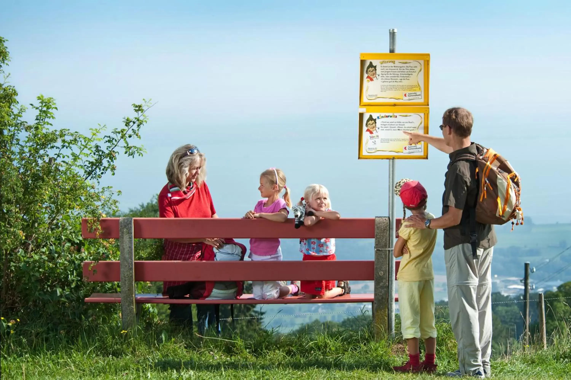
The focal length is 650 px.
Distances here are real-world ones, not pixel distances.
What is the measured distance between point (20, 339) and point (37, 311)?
0.40m

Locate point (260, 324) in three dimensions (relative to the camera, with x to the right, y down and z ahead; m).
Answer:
(-0.27, 1.49, 7.20)

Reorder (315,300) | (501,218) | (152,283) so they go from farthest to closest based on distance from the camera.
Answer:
(152,283) → (315,300) → (501,218)

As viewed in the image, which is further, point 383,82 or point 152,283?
point 152,283

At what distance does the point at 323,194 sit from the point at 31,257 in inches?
120

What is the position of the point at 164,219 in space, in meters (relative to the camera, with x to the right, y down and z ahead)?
(-1.15, 0.28, 6.22)

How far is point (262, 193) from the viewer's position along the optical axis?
21.1 ft

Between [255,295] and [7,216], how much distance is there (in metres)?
2.52

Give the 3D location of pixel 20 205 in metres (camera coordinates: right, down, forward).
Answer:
(-2.64, 0.16, 6.50)

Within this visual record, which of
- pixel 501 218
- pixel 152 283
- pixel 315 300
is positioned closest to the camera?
pixel 501 218

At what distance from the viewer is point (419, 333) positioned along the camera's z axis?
5.62 meters

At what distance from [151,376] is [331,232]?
6.96 feet

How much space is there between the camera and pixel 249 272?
6266 millimetres

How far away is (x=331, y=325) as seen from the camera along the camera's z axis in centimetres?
649

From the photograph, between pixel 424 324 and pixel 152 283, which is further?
pixel 152 283

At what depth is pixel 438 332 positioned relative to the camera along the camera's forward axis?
21.2 ft

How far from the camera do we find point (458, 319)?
5473mm

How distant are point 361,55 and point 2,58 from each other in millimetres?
3755

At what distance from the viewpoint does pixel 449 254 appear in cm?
555

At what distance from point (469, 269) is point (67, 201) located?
3.90 metres

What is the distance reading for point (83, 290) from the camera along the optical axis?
6.70 m

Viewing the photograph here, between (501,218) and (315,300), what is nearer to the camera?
(501,218)

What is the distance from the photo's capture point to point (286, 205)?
640cm
